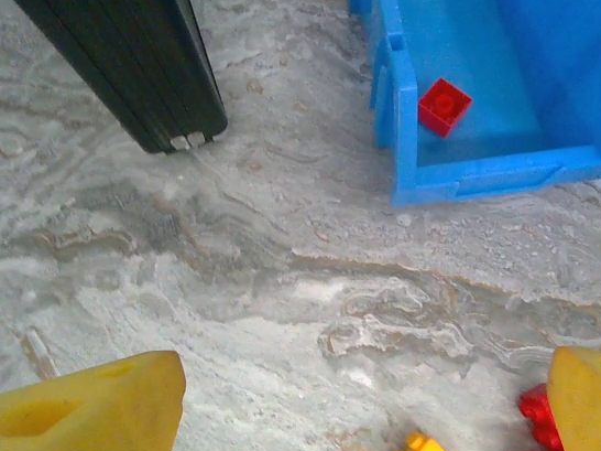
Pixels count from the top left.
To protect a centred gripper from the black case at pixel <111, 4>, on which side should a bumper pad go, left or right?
left
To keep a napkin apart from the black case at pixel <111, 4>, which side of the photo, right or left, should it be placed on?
right
